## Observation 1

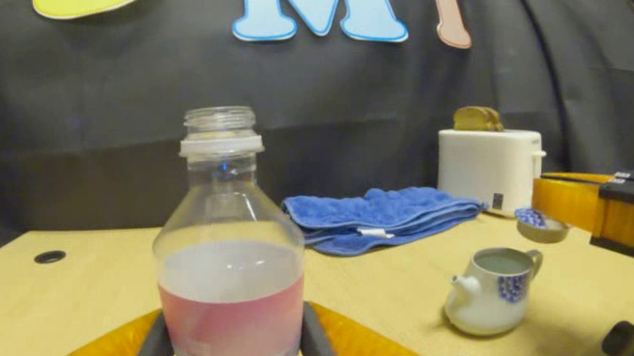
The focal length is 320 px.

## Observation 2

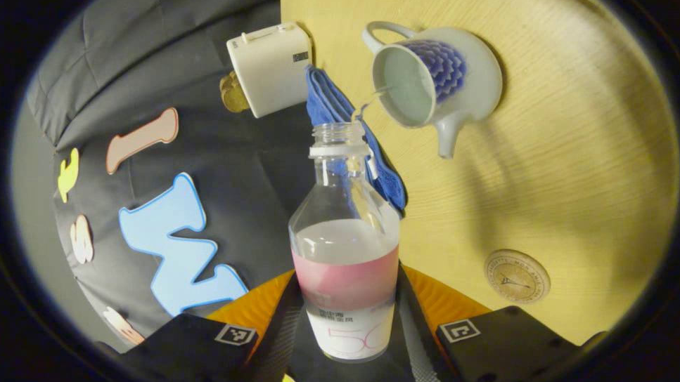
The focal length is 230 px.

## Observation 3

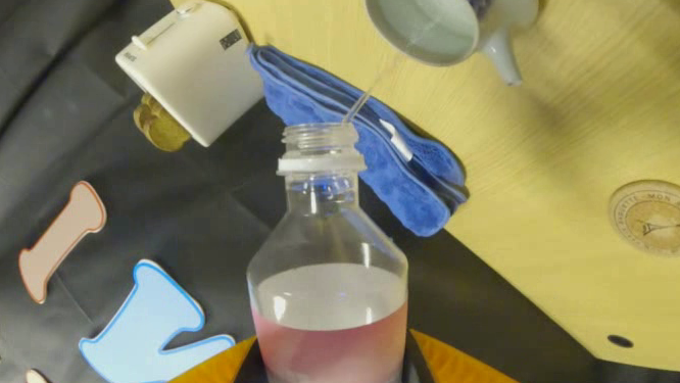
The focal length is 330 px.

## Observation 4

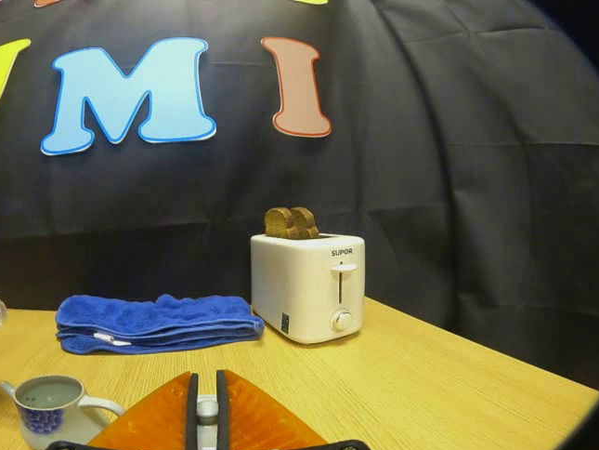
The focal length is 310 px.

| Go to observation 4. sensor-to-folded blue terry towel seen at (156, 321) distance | 39.9cm. |
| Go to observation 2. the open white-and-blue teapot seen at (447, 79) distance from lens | 10.0cm. |
